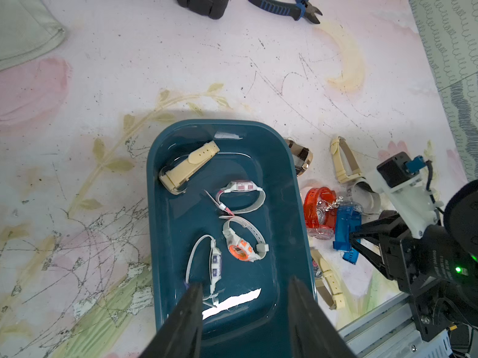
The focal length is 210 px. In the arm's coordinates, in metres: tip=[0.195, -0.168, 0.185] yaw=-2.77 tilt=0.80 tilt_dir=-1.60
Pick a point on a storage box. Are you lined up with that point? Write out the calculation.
Storage box: at (155, 221)
Going straight down, the gripper lands at: (194, 258)
Gap right in the image ≈ -0.045 m
Gap up in the image ≈ 0.036 m
Image right, in the arm's axes = (cos(yaw), sin(yaw)) = (cos(-2.77), sin(-2.77)) = (-0.932, -0.363)
Image up, in the arm's axes = (-sin(yaw), cos(yaw)) = (0.363, -0.932)
Move = gap right × image right + gap up × image up = -0.045 × (-0.932, -0.363) + 0.036 × (0.363, -0.932) = (0.055, -0.017) m
Goal = tip + move = (0.195, -0.168) + (0.055, -0.017) = (0.250, -0.185) m
Distance to move = √(0.055² + (-0.017)²) = 0.058 m
Lined up (within 0.02 m)? 0.058 ≥ 0.02, so no
